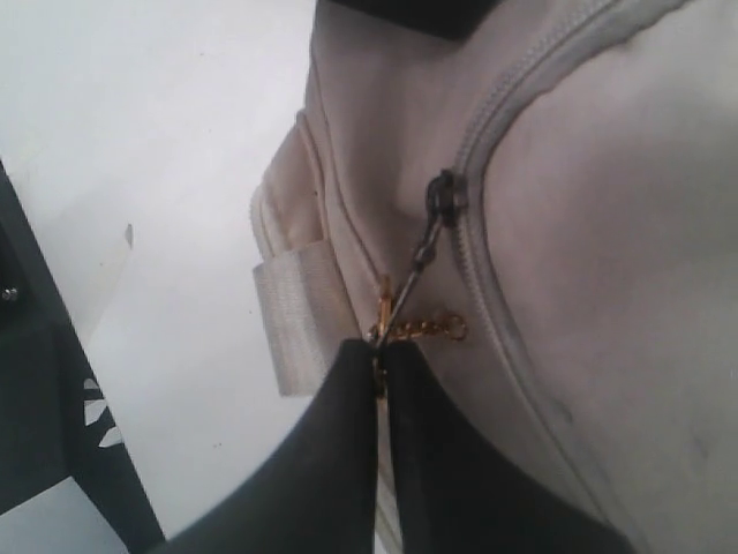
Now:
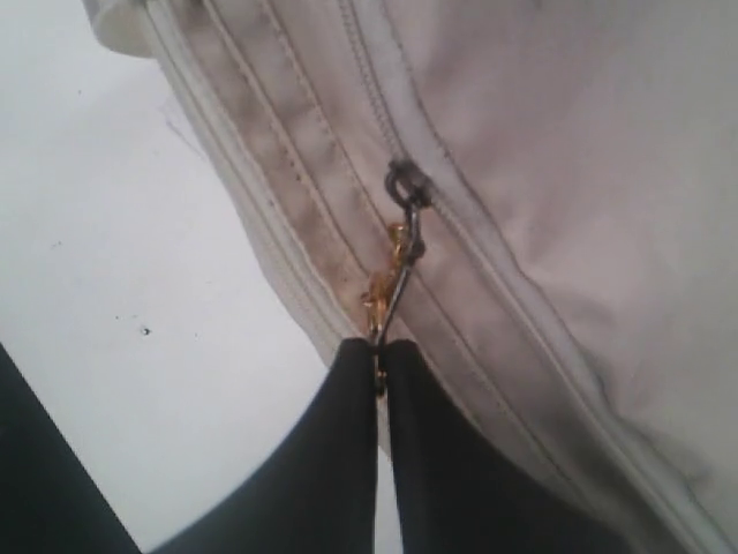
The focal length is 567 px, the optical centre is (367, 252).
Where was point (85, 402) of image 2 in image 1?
out of view
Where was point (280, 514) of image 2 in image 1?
on the gripper
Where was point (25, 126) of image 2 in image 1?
[186, 351]
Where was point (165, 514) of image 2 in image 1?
out of view
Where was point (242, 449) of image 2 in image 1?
out of view
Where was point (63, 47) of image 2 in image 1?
[224, 287]
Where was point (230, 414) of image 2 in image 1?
out of view
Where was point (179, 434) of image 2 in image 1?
out of view
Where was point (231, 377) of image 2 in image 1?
out of view
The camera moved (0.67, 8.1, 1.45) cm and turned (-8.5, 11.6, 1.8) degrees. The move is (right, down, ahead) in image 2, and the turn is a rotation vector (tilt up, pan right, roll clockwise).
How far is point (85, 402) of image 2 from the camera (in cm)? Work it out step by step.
In image 1: out of view, so can't triangulate
Estimated depth ≈ 31.5 cm
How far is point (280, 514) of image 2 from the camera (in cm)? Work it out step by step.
In image 1: it moves with the camera, so can't triangulate
Estimated depth ≈ 6.4 cm
